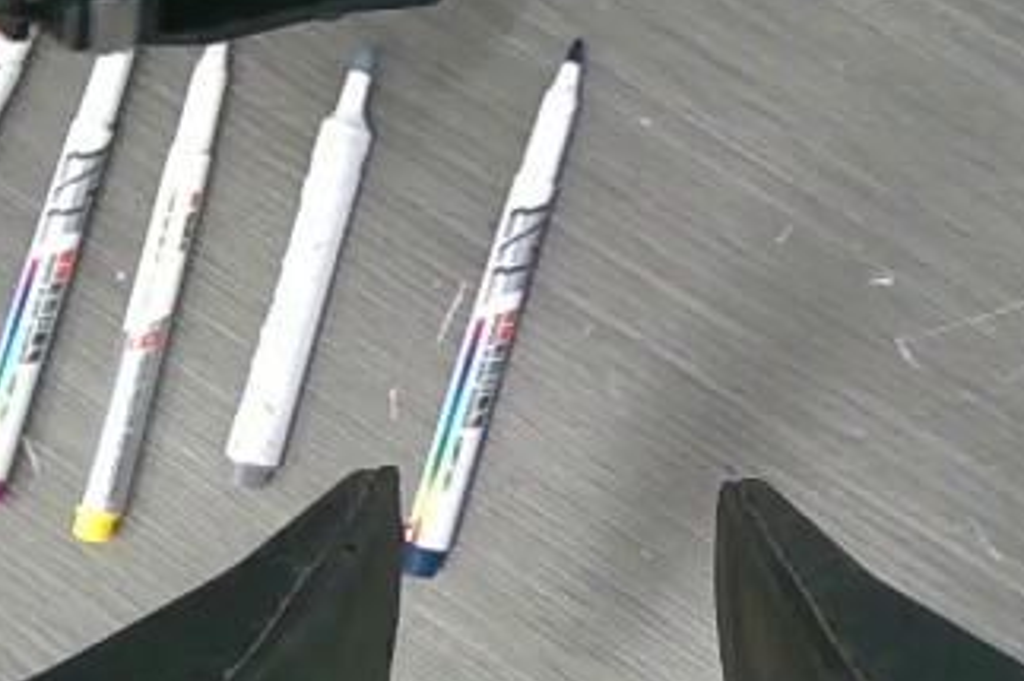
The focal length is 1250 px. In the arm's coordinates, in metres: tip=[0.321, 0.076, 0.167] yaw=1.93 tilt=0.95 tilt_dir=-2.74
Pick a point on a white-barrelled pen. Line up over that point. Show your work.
White-barrelled pen: pixel (261, 426)
Spot straight below the gripper: (602, 477)
Gap right in the picture: about -0.083 m
Gap up in the picture: about 0.013 m
Picture right, in the arm's axes = (cos(yaw), sin(yaw)) = (cos(1.93), sin(1.93)) = (-0.352, 0.936)
Picture up, in the arm's axes = (-sin(yaw), cos(yaw)) = (-0.936, -0.352)
Move = gap right * picture right + gap up * picture up = -0.083 * (-0.352, 0.936) + 0.013 * (-0.936, -0.352) = (0.017, -0.082) m
Goal = tip + move = (0.321, 0.076) + (0.017, -0.082) = (0.338, -0.006) m
Length of the move = sqrt(0.017^2 + (-0.082)^2) = 0.084 m
Lined up to begin with (within 0.02 m)? 0.084 >= 0.02, so no
